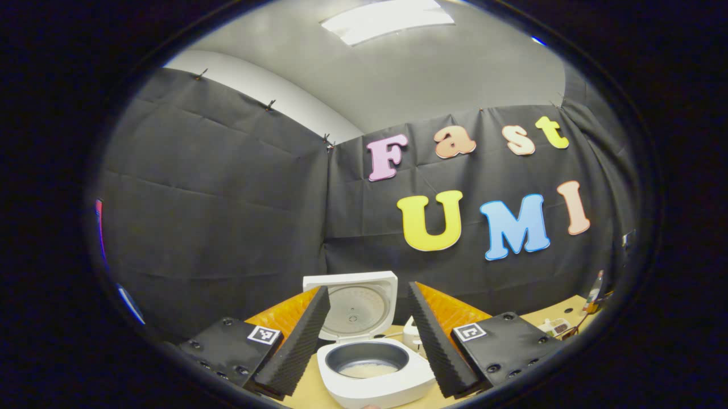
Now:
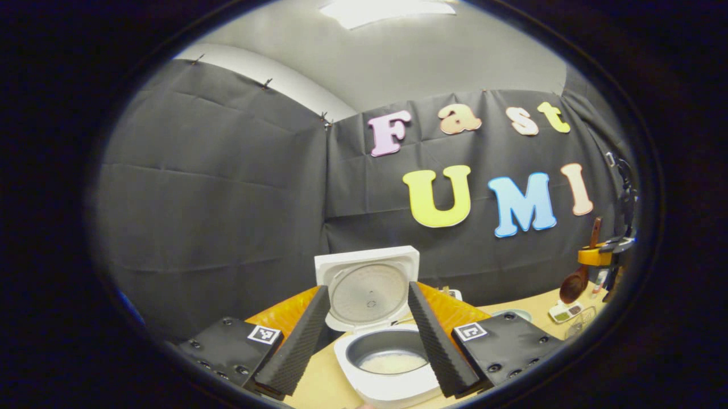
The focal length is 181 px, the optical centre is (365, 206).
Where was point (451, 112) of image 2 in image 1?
[447, 135]
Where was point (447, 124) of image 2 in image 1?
[442, 147]
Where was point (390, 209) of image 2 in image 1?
[384, 233]
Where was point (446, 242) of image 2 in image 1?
[437, 264]
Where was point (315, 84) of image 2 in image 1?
[320, 103]
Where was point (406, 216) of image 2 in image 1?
[399, 239]
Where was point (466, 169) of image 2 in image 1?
[458, 194]
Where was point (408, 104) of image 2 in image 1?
[406, 127]
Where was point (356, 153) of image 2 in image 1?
[355, 177]
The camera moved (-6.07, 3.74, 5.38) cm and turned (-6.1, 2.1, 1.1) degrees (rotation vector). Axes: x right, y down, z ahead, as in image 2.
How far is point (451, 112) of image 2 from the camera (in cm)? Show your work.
In image 1: (447, 135)
Lens distortion: too large to triangulate
Depth by eye ≈ 89.0 cm
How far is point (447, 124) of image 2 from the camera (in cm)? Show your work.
In image 1: (442, 147)
Lens distortion: too large to triangulate
Depth by eye ≈ 89.7 cm
